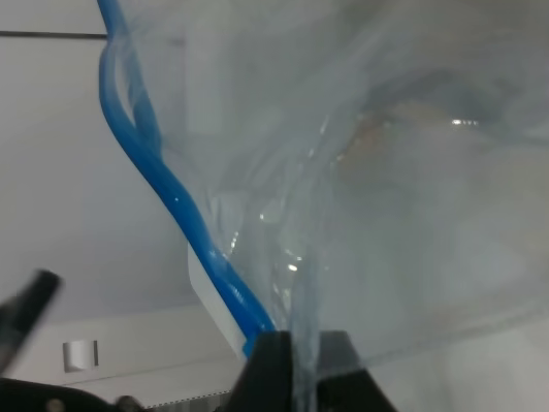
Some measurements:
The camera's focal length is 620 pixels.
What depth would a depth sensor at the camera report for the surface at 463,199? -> Somewhere near 12.0in.
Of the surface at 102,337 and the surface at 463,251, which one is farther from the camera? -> The surface at 102,337 is farther.
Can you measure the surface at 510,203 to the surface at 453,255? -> Around 1.5in, point to point.
